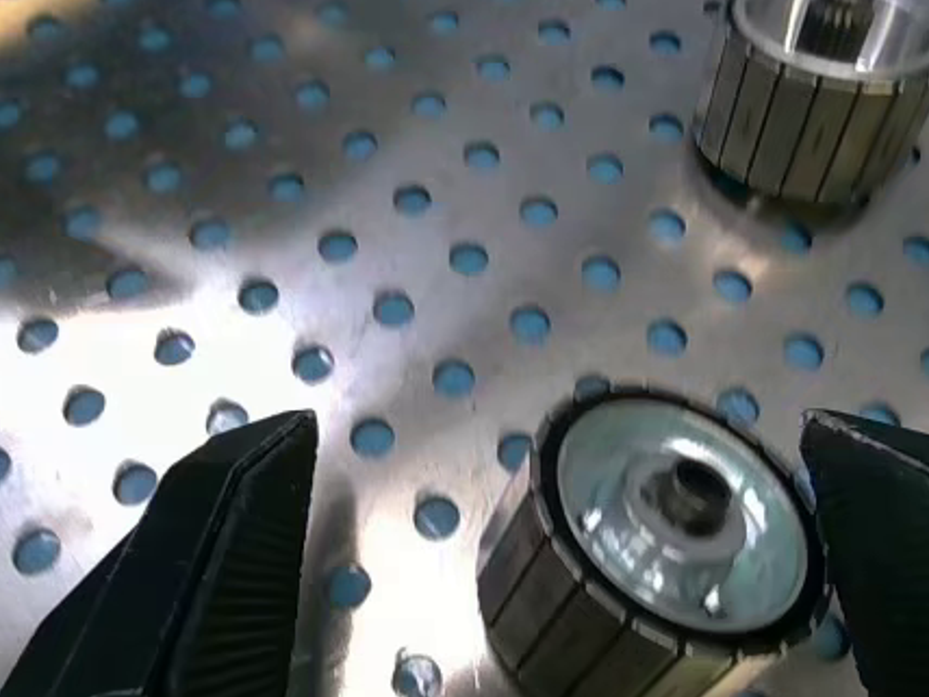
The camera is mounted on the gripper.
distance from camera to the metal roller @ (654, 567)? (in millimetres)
87 millimetres.
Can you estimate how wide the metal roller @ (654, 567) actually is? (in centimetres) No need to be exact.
4 centimetres.
